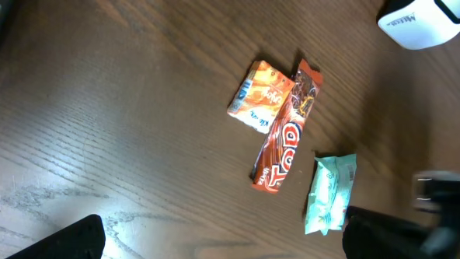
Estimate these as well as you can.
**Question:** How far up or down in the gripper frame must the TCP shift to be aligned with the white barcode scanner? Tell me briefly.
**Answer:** That's 6.7 cm up, gripper frame.

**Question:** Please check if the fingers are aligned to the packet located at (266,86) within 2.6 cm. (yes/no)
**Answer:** No.

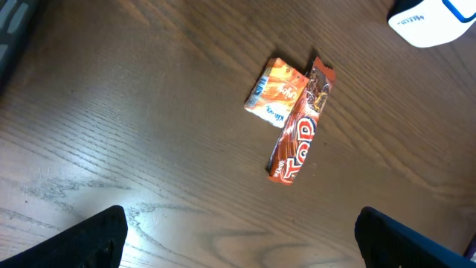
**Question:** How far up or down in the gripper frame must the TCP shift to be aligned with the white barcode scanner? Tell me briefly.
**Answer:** That's 6.7 cm up, gripper frame.

